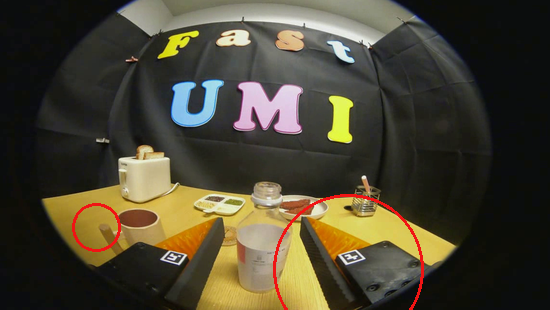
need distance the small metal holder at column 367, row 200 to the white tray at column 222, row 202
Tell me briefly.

18.4 inches

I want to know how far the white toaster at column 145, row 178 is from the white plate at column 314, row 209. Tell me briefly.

About 23.3 inches.

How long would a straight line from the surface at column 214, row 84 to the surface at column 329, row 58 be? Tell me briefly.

Close to 29.2 inches.

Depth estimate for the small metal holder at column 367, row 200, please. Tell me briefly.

16.7 inches or so.

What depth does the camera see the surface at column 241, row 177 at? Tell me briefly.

Around 29.6 inches.

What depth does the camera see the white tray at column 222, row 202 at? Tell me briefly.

I'd estimate 18.7 inches.

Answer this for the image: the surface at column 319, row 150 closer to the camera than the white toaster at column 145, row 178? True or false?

False.

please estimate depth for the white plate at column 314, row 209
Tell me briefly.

20.0 inches or so.

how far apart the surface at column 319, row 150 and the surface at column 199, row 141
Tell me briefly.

roughly 24.1 inches

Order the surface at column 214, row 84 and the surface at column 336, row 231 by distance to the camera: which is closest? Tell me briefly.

I'd say the surface at column 336, row 231.

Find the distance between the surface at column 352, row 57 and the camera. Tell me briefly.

Its depth is about 32.0 inches.

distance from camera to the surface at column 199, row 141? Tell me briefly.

Estimated at 29.1 inches.

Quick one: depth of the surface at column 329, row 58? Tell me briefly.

Approximately 31.4 inches.

